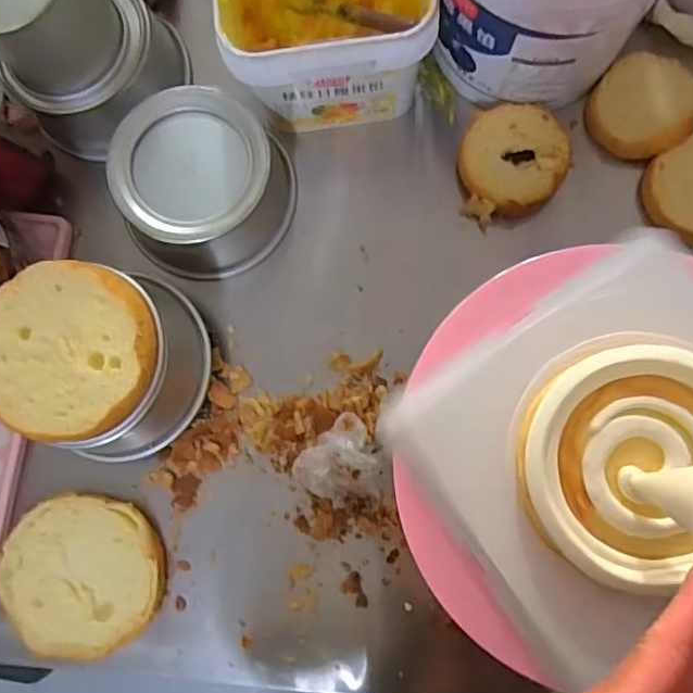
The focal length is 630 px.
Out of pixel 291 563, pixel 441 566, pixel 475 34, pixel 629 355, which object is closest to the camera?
pixel 629 355

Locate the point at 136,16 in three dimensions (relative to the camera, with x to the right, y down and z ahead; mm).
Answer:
(-186, -292, 556)

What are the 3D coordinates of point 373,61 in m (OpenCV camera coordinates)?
(0.021, -0.221, 0.488)

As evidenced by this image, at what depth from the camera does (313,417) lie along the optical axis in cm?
55.3

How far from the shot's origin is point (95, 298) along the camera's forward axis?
0.452 meters

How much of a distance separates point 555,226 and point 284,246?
0.253m

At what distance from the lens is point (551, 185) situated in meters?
0.547

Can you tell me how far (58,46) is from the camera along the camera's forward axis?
494mm

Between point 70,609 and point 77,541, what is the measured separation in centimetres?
5.5

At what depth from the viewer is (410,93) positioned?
577 mm

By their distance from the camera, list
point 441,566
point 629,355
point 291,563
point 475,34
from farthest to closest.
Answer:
point 291,563
point 475,34
point 441,566
point 629,355

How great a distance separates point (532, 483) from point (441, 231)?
27.6 centimetres

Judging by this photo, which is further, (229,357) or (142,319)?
(229,357)

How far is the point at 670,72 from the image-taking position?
54.1 centimetres

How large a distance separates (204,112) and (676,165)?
40.4 cm

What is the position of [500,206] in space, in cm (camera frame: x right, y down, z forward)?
(13.4, -12.2, 55.0)

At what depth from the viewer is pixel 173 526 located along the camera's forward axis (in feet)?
1.807

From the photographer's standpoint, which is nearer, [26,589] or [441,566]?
[441,566]

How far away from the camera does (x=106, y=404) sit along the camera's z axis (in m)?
0.451

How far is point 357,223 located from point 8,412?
0.327 meters

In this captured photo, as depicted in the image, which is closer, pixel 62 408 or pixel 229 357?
pixel 62 408

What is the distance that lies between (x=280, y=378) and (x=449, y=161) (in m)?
0.254

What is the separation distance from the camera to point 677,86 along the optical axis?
0.541 meters
